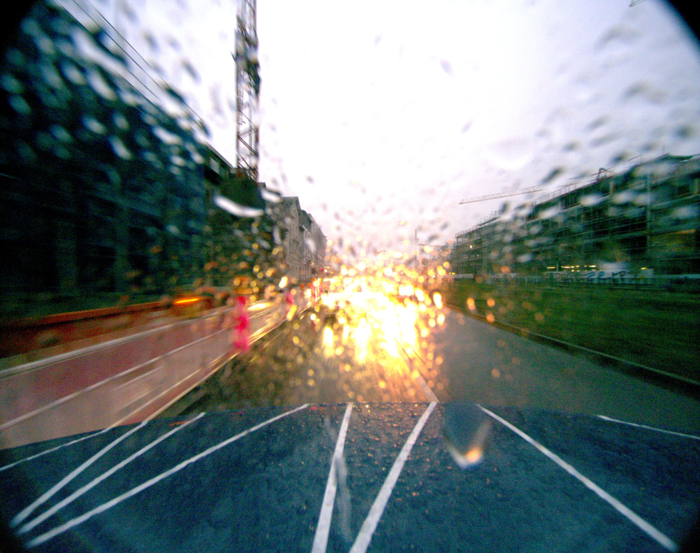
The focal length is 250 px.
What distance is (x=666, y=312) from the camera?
37.0 feet

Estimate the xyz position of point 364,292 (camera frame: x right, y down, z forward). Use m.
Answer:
(0.61, 0.63, 11.75)

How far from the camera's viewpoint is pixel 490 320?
8.24 meters

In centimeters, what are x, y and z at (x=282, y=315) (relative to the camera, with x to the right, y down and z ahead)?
(-228, 120, 815)

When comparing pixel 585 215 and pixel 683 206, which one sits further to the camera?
pixel 585 215

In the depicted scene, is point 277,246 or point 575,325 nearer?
point 575,325

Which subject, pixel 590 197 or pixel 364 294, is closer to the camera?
pixel 364 294

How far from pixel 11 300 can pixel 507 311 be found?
1638 cm

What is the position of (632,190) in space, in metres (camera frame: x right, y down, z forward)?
(46.31, -14.63, 40.42)

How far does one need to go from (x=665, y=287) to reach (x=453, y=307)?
32772mm

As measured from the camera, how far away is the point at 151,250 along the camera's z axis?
11772 millimetres

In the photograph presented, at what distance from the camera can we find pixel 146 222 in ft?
32.9

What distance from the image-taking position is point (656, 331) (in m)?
6.75

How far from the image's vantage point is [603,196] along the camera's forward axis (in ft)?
149

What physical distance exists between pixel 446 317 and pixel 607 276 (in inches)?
1799

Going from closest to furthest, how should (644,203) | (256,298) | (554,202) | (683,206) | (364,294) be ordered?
(256,298)
(364,294)
(683,206)
(644,203)
(554,202)

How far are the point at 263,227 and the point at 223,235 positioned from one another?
157 centimetres

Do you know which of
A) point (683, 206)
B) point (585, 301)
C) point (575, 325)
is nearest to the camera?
point (575, 325)

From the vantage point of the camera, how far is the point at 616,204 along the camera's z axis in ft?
139

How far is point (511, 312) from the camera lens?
33.5ft

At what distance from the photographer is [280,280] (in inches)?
423

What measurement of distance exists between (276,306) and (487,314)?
777 centimetres

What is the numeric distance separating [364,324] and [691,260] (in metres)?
60.7
